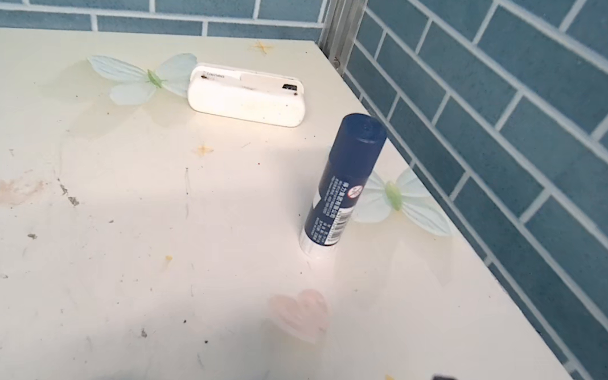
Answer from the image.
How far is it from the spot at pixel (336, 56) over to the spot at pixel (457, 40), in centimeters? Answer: Around 19 centimeters, point to point.
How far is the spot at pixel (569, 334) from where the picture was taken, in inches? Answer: Maybe 12 inches.
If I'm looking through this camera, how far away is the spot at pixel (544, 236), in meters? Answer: 0.33 meters.
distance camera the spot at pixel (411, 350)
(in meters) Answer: Around 0.24 meters.
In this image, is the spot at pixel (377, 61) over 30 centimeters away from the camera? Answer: yes
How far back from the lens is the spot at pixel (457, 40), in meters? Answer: It's 0.38 meters away.
